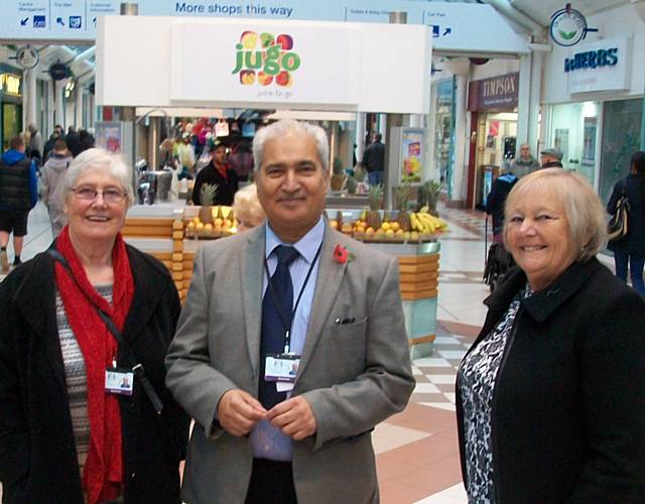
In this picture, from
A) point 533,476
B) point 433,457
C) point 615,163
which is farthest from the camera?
point 615,163

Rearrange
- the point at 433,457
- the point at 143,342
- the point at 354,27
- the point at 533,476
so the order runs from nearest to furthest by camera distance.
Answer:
the point at 533,476
the point at 143,342
the point at 433,457
the point at 354,27

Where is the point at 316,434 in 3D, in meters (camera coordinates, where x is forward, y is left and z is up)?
(2.04, 0.01, -0.41)

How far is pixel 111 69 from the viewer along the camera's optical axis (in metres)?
7.21

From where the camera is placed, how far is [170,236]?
7168 millimetres

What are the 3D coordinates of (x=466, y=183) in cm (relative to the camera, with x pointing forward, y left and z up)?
(2264, -353, 167)

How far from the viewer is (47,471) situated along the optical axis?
232cm

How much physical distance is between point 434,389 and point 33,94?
77.7 feet

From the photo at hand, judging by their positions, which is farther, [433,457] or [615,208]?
[615,208]

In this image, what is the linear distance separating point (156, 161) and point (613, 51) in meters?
7.03

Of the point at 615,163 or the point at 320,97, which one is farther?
the point at 615,163

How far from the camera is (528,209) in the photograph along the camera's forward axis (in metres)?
2.08

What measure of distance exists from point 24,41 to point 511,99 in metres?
9.68

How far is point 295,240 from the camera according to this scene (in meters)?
2.22

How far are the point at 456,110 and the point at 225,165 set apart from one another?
1486 cm

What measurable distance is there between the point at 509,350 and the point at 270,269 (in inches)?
23.3

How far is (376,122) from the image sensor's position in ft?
92.9

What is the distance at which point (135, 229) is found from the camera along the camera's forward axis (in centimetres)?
717

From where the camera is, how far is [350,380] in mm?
2152

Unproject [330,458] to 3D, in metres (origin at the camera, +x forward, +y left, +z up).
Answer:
(2.12, -0.02, -0.48)

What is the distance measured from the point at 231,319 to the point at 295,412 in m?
0.28

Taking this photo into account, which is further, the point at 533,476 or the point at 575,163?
the point at 575,163

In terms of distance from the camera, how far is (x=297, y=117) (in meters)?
9.20
